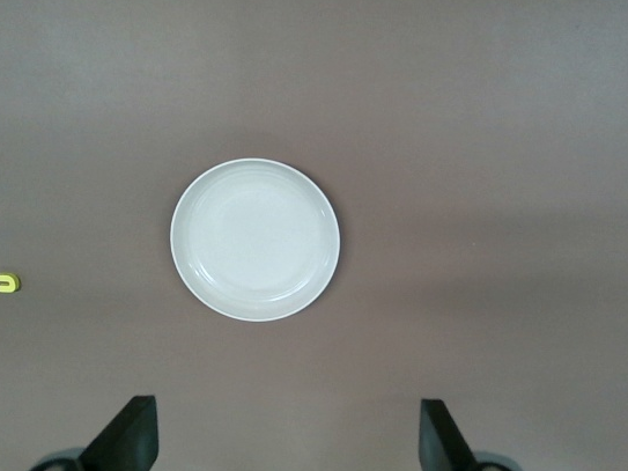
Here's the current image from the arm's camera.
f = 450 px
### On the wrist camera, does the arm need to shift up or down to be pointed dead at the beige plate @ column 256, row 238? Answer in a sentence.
In the camera picture, the vertical way to aim at the beige plate is up.

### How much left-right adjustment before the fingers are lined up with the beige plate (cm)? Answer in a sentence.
To be in line with the beige plate, the fingertips should slide 6.6 cm to the left.

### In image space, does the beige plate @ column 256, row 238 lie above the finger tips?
Yes.

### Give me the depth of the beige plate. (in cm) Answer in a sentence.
From the lens, the beige plate is about 54.6 cm away.

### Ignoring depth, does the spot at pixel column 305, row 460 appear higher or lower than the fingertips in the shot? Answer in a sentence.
The spot at pixel column 305, row 460 is lower in the shot.

